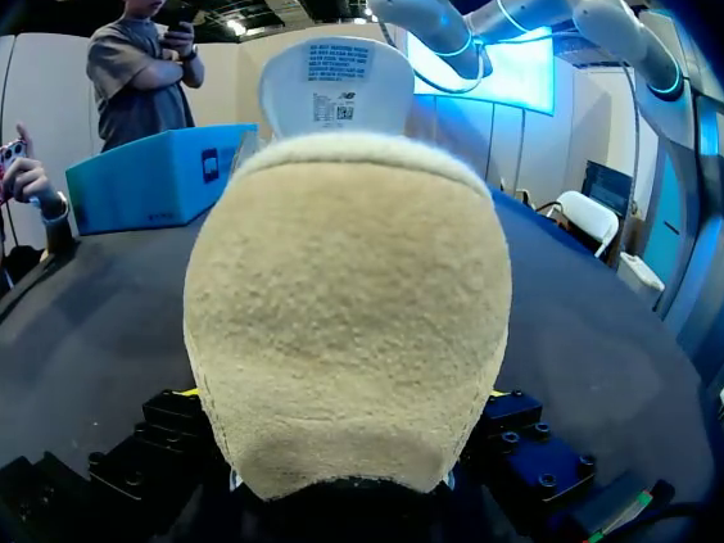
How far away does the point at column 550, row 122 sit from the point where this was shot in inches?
63.8
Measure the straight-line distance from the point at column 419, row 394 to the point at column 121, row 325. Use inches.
8.8
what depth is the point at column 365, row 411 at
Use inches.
1.8
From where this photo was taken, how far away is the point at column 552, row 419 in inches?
4.3
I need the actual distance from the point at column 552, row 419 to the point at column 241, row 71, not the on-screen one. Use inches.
117.0
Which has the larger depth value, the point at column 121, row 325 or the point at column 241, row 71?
point at column 241, row 71
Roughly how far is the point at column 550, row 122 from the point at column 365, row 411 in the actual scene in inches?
101.7
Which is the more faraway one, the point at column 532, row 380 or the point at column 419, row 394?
point at column 532, row 380
